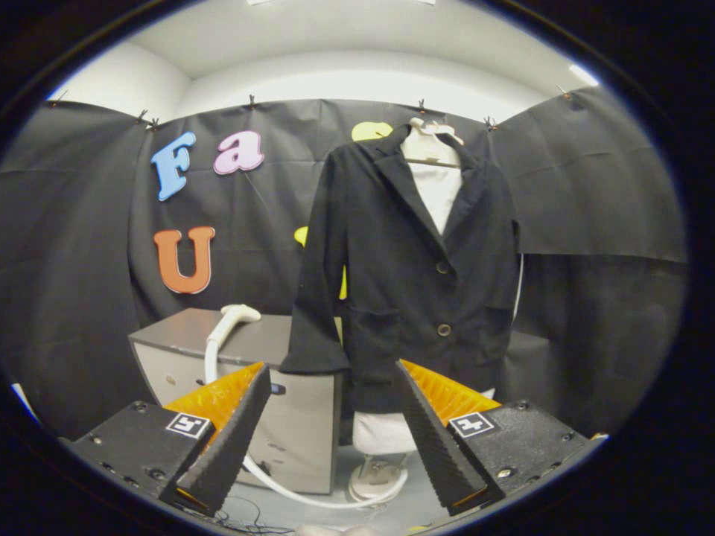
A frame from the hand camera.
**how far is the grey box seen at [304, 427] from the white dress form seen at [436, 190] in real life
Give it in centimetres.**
approximately 62.9 cm

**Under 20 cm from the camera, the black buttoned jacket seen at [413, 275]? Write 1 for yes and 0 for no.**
0

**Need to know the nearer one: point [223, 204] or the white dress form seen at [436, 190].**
the white dress form seen at [436, 190]

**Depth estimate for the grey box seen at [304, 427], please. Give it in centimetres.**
approximately 40.4 cm

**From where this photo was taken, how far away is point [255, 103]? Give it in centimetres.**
approximately 69.4 cm

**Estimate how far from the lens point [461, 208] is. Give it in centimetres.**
approximately 40.1 cm

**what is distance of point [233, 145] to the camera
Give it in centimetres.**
approximately 71.5 cm

